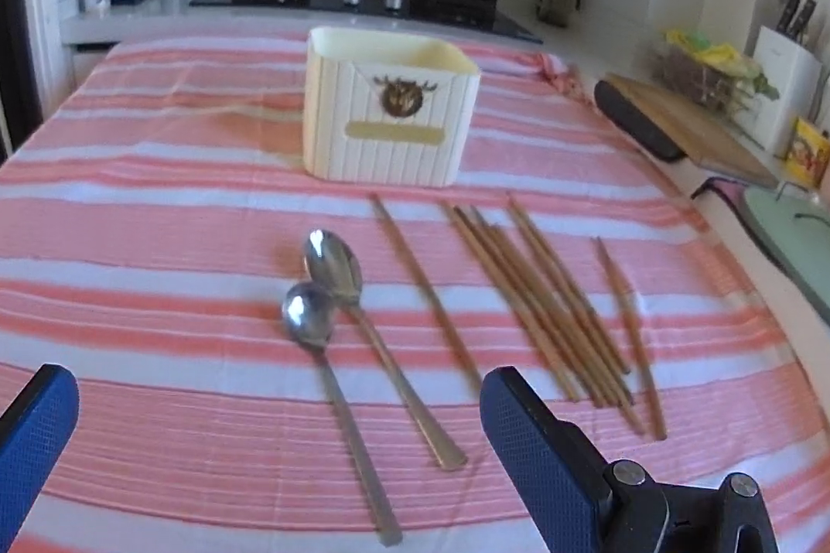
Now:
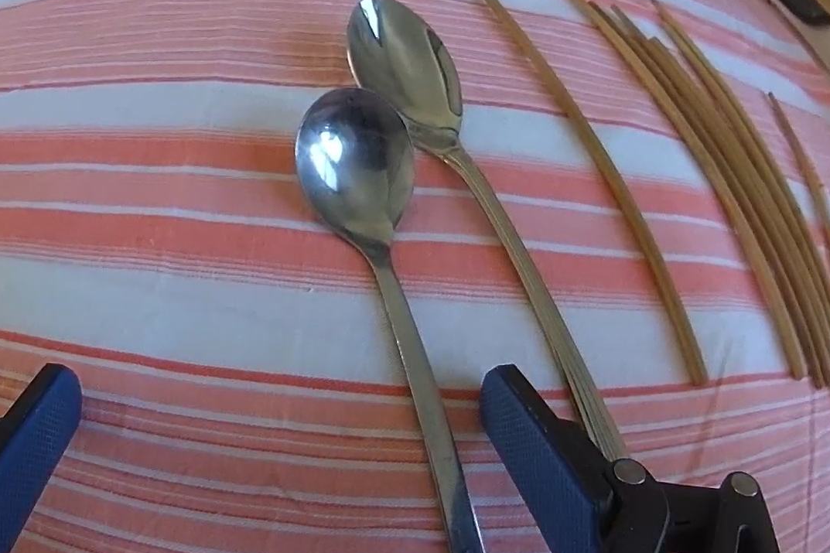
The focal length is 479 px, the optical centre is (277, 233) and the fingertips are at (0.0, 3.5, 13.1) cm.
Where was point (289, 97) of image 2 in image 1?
[277, 283]
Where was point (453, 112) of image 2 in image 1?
[356, 289]
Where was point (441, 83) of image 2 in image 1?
[350, 276]
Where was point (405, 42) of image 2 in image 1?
[334, 257]
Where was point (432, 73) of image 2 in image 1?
[345, 271]
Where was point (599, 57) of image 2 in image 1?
[451, 244]
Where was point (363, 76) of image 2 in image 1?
[313, 273]
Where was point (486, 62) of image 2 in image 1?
[378, 258]
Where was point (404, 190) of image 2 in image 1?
[330, 325]
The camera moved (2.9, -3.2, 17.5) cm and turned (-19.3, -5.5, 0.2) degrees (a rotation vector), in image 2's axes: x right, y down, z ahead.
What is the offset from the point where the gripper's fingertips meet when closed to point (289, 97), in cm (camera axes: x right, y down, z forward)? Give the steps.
Same point in image 1: (277, 283)
Lens distortion: small
Corrected for the turn = (277, 283) rotated by (19.3, 5.5, -0.2) degrees = (324, 119)
Disparity in x = 324 - 289 = 35 px
Pixels from centre = 324 - 277 = 47 px
Depth = (focal length * move right - pixels from centre * move ahead) / disparity = (479 * 2.9 - 47 * 17.5) / 35 = (1389.1 - 822.5) / 35 = 566.6 / 35 = 16.2 cm
Right of the camera = (x - centre x) * depth / focal length = (289 - 277) * 16.2 / 479 = 0.4 cm
Down from the camera = (y - centre y) * depth / focal length = (97 - 233) * 16.2 / 479 = -4.6 cm
From the fingertips = (right, down, depth) - fingertips = (0.4, -4.6, 16.2) - (0.0, 3.5, 13.1) = (0.4, -8.1, 3.1) cm
Would the fingertips close on that exact spot? no
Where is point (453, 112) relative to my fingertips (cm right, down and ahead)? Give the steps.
Same point in image 1: (356, 289)
Lens distortion: too large to triangulate
Estimated depth ≈ 15.1 cm
Right of the camera ≈ 6.0 cm
Down from the camera ≈ -4.1 cm
From the fingertips = (right, down, depth) - fingertips = (6.0, -4.1, 15.1) - (0.0, 3.5, 13.1) = (6.0, -7.6, 2.0) cm
Would the fingertips close on that exact spot? no
